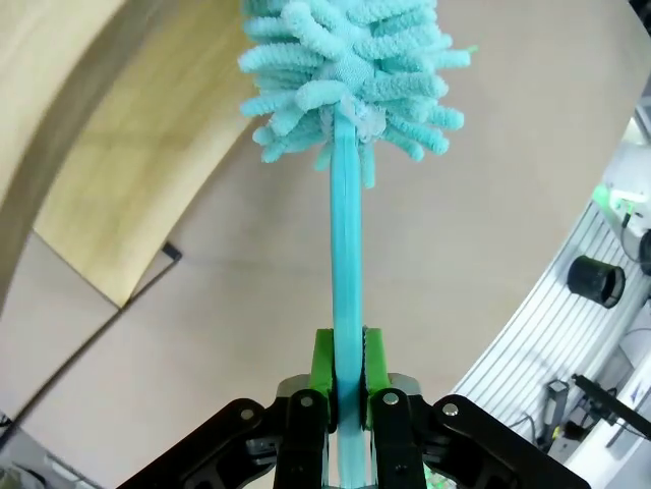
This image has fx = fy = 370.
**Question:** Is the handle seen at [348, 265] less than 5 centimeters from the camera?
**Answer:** no

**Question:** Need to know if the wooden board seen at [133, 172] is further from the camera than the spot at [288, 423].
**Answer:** yes

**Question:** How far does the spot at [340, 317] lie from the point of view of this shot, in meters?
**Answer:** roughly 0.118 meters

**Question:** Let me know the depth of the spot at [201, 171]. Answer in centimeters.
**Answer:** roughly 20.8 centimeters

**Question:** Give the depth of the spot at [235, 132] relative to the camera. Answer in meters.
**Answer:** roughly 0.207 meters

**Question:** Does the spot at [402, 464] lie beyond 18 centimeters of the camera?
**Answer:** no

